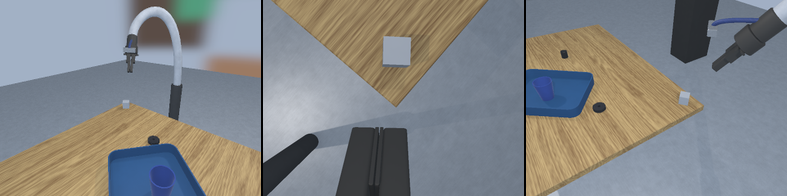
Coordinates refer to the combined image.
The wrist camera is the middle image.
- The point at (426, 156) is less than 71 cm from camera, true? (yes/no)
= no
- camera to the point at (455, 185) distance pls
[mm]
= 1138
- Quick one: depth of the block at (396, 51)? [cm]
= 27.9
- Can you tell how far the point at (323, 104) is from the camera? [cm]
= 105.2
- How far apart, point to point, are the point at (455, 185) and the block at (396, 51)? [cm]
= 109.6
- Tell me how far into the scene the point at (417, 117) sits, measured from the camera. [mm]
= 1096
